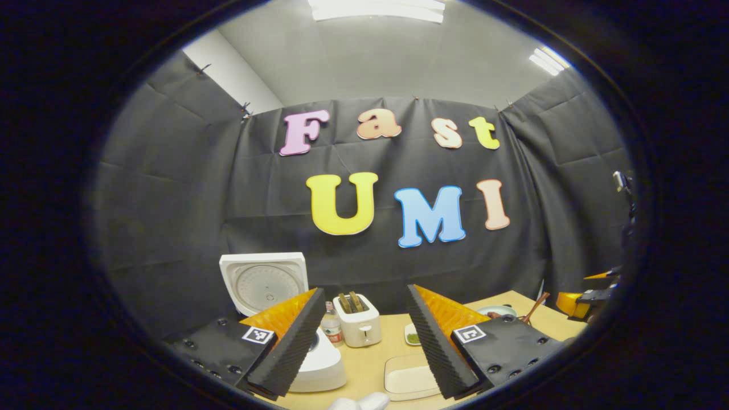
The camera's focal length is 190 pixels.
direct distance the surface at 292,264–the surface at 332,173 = 23.9 inches
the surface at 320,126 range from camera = 39.5 inches
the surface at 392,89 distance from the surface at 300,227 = 94.9 inches
